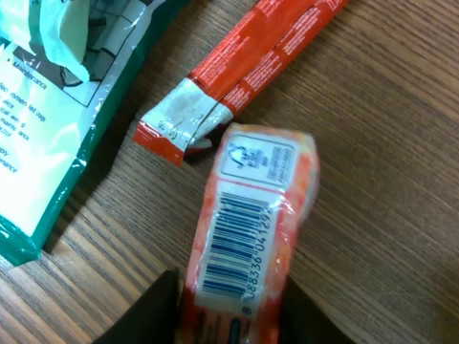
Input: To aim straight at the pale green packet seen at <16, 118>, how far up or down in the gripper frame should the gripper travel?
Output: Up 3.7 cm.
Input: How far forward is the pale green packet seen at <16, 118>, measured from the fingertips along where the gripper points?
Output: 5.7 cm.
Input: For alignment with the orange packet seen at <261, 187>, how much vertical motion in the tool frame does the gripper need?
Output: Up 3.5 cm.
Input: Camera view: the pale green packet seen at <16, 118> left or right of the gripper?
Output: Left.
